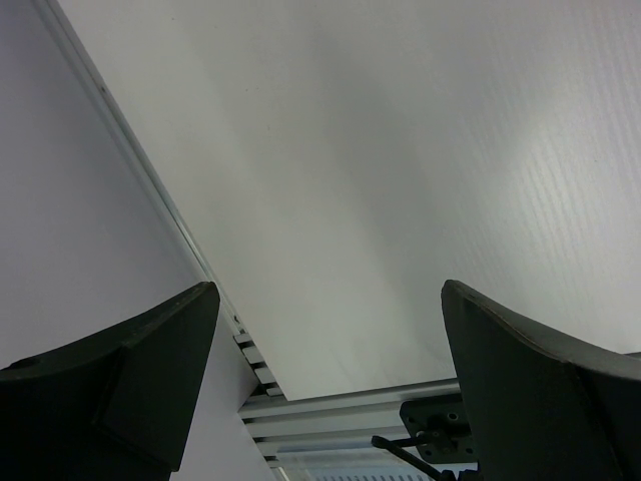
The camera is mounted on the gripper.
the surface at 555,131–the surface at 609,363 distance (centimeters): 21.7
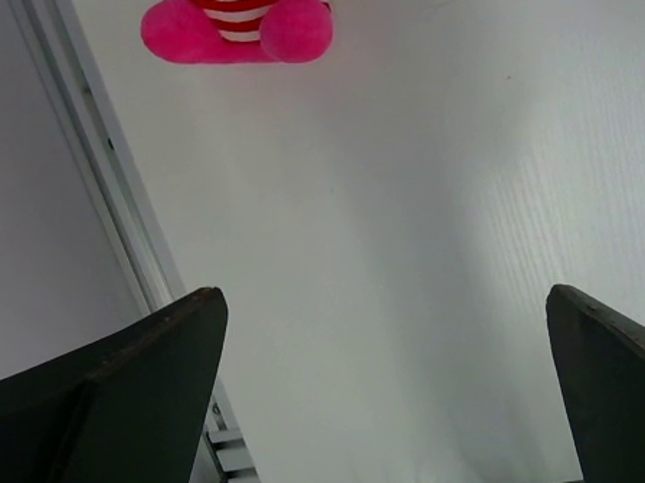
the surface at 72,207–the surface at 403,442 distance (centimeters): 31.6
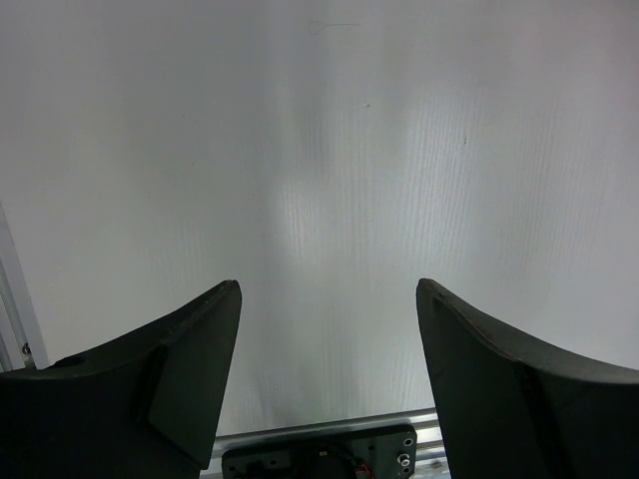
the surface at 24,335–the surface at 343,139 distance (centimeters): 30.9
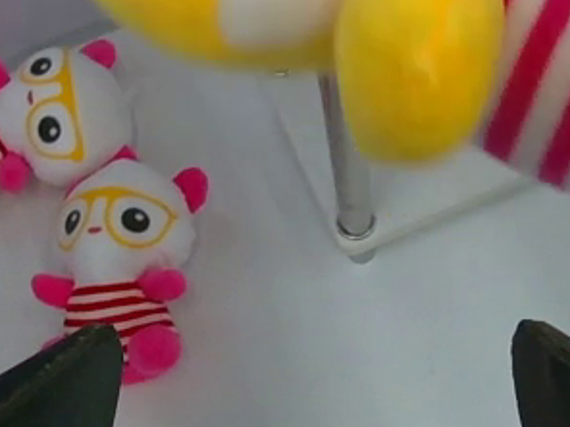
the surface at 178,16–the surface at 520,141 distance (centimeters): 6.7
